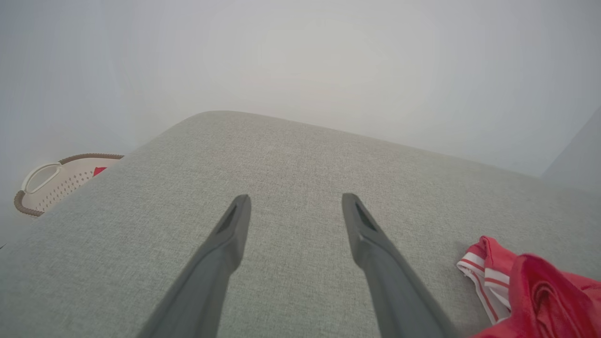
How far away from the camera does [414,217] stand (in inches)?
10.60

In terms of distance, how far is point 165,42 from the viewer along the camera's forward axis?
0.62m

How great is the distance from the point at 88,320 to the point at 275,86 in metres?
0.59

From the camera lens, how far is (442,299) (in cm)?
19.7

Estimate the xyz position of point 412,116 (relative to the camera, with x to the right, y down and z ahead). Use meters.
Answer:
(0.316, -0.130, 0.635)

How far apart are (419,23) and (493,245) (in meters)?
0.51

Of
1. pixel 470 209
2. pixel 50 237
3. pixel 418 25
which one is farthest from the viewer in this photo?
pixel 418 25

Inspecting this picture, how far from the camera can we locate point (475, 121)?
618 mm

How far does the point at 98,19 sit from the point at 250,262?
81.4 cm

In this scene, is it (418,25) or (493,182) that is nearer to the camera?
(493,182)

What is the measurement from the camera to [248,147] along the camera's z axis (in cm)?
36.9

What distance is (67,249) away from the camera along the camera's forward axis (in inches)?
7.84

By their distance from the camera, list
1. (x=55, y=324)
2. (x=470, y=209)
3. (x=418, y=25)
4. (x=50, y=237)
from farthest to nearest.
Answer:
(x=418, y=25) → (x=470, y=209) → (x=50, y=237) → (x=55, y=324)

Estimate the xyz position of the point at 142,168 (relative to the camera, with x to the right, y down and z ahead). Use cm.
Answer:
(-20.8, 0.8, 30.0)

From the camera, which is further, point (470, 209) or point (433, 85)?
point (433, 85)

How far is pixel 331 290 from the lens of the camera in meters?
0.20

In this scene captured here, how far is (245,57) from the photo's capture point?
615 millimetres

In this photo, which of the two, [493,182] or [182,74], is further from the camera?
[182,74]

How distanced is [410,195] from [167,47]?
71.5cm

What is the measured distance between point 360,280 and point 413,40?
0.56 meters

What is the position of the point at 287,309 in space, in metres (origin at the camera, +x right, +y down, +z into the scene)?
(-0.010, 0.119, 0.183)

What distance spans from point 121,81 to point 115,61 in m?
0.06

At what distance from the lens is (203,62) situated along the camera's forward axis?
25.11 inches
